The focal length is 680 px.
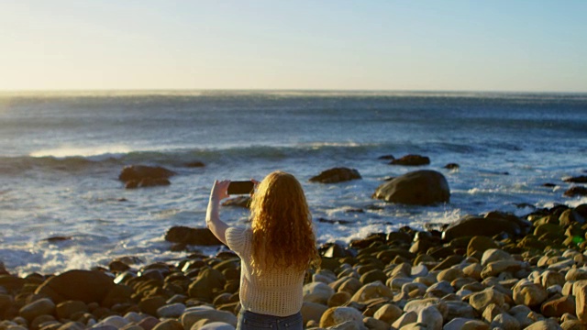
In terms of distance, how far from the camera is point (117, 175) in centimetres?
2177

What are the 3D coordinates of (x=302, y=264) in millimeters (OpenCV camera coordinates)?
(48, 544, 3727)

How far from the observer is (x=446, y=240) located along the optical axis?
12086mm

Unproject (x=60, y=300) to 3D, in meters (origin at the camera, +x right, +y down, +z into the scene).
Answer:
(-2.79, 1.62, 8.18)

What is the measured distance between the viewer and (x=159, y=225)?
44.9ft

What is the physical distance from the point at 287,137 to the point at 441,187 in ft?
68.5

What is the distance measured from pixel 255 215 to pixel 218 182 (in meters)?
0.46

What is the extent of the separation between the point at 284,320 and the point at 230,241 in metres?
0.55

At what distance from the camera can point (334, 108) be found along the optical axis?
78.4 m

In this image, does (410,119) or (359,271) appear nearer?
(359,271)

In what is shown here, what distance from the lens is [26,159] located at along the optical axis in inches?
962

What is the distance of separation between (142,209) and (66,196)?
126 inches

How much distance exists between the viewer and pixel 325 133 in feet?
135

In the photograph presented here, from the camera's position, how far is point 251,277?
149 inches

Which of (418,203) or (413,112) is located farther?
(413,112)

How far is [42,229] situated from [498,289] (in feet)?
30.6

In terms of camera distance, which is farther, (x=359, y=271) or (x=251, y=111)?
(x=251, y=111)

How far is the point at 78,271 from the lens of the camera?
855 centimetres

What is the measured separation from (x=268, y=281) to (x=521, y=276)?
5.07 metres

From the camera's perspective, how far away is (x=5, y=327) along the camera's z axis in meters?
6.68

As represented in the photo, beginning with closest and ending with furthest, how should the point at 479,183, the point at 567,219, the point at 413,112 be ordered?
1. the point at 567,219
2. the point at 479,183
3. the point at 413,112

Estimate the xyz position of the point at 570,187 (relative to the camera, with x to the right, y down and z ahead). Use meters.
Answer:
(7.53, 0.61, 18.50)

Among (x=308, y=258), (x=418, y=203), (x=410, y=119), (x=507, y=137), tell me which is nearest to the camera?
(x=308, y=258)
